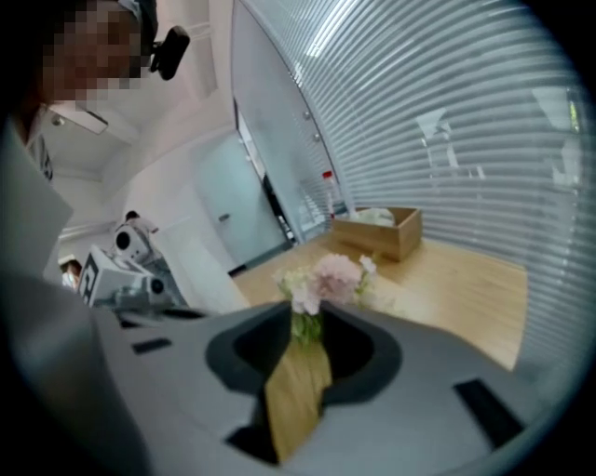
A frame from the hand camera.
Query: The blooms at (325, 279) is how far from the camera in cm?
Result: 16.6
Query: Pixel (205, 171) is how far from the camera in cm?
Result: 195.9
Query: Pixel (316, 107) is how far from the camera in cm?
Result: 41.7
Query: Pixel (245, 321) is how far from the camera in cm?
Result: 6.5
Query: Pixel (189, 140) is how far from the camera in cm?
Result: 177.5
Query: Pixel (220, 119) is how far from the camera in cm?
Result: 186.2
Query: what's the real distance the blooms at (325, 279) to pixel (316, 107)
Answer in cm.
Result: 58.7
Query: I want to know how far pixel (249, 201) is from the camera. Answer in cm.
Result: 225.7
